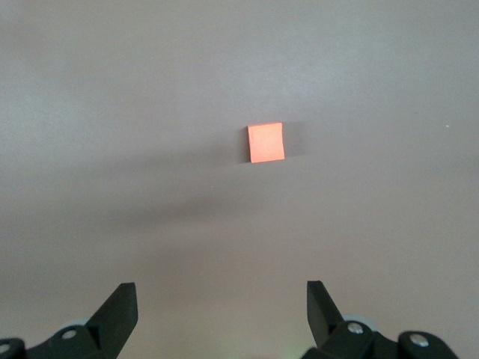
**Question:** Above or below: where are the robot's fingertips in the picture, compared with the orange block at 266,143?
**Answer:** Below

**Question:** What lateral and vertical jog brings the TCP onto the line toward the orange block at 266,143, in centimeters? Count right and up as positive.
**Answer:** 5.8, 8.5

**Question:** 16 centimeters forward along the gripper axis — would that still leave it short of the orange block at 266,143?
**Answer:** Yes

